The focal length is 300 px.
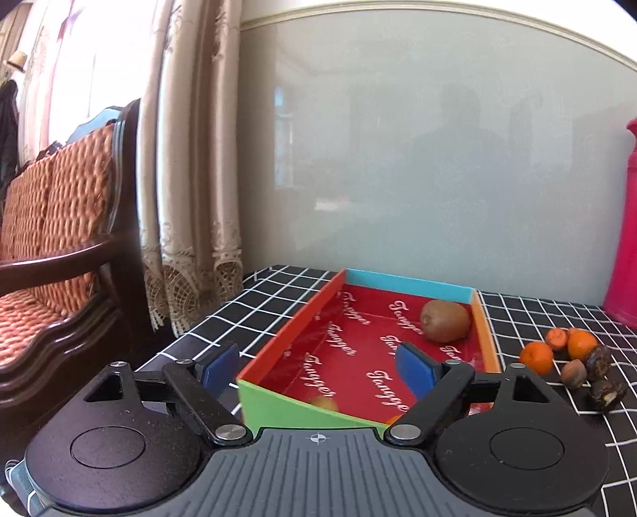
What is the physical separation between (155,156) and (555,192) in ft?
2.44

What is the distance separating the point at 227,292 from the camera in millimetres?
588

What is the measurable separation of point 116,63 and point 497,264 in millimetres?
1397

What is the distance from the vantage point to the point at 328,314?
0.34 meters

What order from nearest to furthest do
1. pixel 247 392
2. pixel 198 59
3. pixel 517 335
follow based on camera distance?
pixel 247 392, pixel 517 335, pixel 198 59

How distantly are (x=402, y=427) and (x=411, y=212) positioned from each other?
1.632ft

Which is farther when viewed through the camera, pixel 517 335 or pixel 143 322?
pixel 143 322

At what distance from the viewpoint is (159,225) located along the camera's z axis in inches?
19.42

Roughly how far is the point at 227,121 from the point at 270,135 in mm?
97

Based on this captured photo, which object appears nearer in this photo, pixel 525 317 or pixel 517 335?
pixel 517 335

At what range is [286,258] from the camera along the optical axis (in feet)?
2.05

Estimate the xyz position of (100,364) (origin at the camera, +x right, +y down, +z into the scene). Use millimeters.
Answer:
(-481, 199, 503)

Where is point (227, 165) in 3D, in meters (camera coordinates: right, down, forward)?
(-0.171, -0.207, 0.519)

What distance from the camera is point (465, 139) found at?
0.44 meters

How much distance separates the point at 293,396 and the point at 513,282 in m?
0.47

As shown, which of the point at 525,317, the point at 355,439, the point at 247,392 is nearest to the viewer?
the point at 355,439

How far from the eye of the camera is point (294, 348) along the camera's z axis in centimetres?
25.3

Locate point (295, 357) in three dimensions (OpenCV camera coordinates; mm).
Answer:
(-20, 73, 257)

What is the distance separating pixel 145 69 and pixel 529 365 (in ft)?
2.53

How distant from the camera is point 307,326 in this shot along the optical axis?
27.6 cm

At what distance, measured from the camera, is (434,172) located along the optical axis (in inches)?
18.82

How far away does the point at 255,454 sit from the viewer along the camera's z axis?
0.05m

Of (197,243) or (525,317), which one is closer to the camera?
(525,317)
